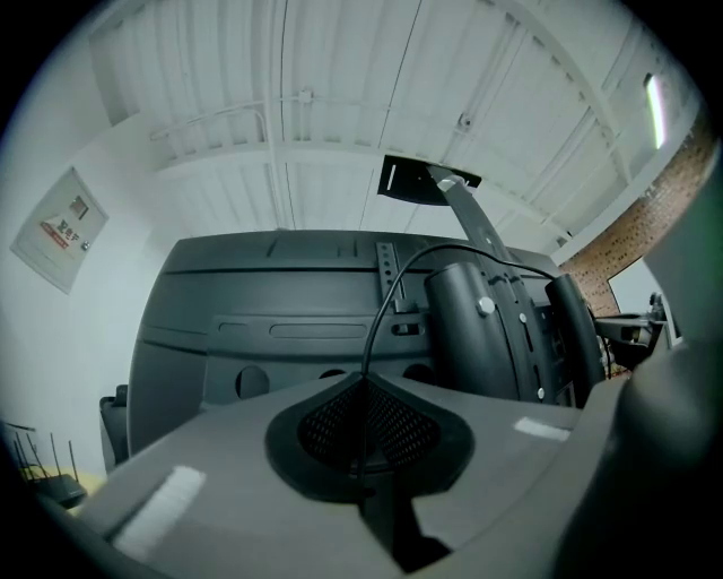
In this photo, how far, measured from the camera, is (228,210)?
145.0 centimetres

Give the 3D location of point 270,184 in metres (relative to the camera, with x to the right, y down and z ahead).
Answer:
(-0.819, -0.960, 1.304)

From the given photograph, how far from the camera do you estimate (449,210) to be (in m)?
1.69

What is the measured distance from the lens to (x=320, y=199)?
1.52m

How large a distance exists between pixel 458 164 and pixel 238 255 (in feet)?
5.89

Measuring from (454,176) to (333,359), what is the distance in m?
0.37

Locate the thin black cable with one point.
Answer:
(376,320)

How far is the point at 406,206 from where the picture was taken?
1651 millimetres

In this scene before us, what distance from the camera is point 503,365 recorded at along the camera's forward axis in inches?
3.56

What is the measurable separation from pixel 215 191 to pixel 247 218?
0.45 meters

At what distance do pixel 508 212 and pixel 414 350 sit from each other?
2.51 m

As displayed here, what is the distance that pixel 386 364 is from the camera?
0.14 m

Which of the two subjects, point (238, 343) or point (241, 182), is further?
point (241, 182)

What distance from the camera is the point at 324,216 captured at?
5.612ft

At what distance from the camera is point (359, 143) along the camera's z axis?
1.08 meters

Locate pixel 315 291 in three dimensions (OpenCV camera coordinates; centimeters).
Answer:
(-6.6, 0.2, 24.5)

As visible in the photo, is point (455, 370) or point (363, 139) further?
point (363, 139)
